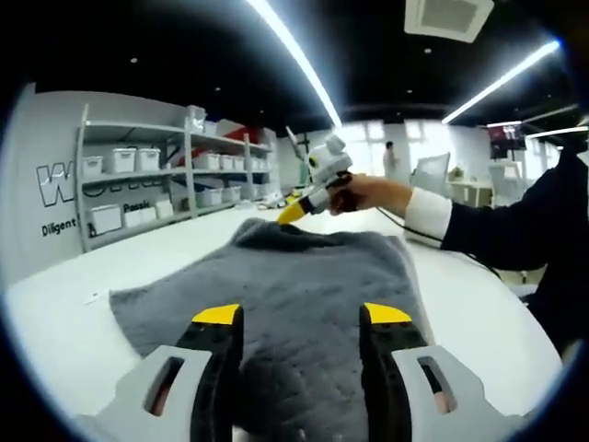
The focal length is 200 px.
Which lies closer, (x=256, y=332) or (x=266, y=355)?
(x=266, y=355)

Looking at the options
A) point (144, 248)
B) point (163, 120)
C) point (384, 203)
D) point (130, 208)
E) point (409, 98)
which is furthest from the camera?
point (409, 98)

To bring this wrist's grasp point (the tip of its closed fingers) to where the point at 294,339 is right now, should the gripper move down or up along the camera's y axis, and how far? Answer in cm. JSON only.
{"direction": "down", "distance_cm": 4.4}

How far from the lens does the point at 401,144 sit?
207.15 inches

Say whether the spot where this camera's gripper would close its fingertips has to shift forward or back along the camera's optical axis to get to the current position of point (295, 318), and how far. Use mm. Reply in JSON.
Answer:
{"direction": "forward", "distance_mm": 34}

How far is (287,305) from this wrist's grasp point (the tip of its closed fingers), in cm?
6.0

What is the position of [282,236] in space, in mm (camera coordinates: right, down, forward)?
(-26, 27, 323)

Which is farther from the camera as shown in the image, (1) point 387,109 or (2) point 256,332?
(1) point 387,109

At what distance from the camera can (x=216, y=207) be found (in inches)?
109.19

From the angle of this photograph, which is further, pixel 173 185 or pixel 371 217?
pixel 173 185

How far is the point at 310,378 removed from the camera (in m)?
0.10

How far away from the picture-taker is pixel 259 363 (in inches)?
4.43

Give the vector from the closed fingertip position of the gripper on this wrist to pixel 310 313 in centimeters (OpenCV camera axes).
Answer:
(1.4, 3.3, 3.7)

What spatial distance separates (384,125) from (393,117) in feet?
1.44

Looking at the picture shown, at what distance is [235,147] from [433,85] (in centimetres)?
458.6

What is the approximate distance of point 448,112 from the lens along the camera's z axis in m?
3.91

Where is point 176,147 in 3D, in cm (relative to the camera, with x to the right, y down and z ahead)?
(-193.9, -114.6, 254.2)

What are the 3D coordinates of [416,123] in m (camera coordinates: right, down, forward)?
(3.837, -3.098, 4.938)

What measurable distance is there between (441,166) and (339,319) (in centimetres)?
105.7

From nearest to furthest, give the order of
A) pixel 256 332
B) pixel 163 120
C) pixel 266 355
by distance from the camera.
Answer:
pixel 266 355, pixel 256 332, pixel 163 120

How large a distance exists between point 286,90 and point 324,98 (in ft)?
2.55

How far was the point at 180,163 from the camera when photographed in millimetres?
2643

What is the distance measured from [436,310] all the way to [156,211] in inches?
106.58

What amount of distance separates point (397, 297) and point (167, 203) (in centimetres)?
271.9

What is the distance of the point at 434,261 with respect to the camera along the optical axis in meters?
0.24

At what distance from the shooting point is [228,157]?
120.29 inches

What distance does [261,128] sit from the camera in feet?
16.40
